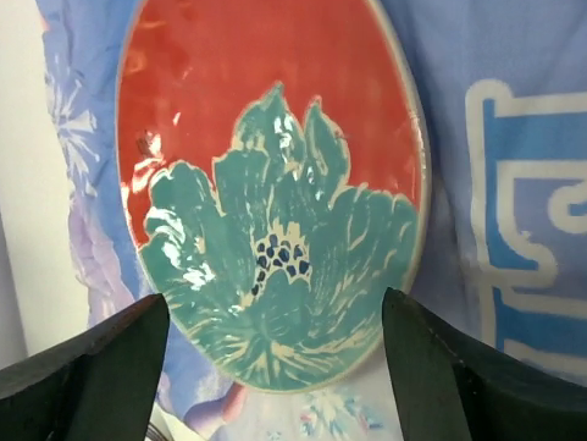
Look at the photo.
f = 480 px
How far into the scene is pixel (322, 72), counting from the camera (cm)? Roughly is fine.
19 cm

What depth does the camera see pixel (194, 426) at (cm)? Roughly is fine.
31 cm

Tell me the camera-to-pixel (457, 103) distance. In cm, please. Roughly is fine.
16 cm

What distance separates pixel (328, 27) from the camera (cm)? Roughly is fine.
18 cm

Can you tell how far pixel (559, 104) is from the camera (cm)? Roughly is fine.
14 cm

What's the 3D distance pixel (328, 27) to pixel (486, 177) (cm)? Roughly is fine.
8 cm

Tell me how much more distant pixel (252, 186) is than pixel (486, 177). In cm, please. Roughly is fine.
9 cm

